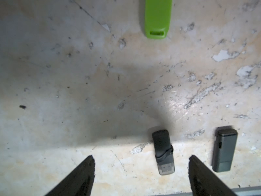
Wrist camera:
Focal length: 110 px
- How far does the green drive at (157, 18) lie from the point of view of this shot? Tell me briefly.
- I'd say 3.0 inches.
- How far does the dark grey drive at (224, 149) lie from the point of view of this shot? Tell me briefly.
- I'd say 4.7 inches.
- What does the dark grey drive at (224, 149) measure lengthwise? Tell me briefly.
- around 2.1 inches
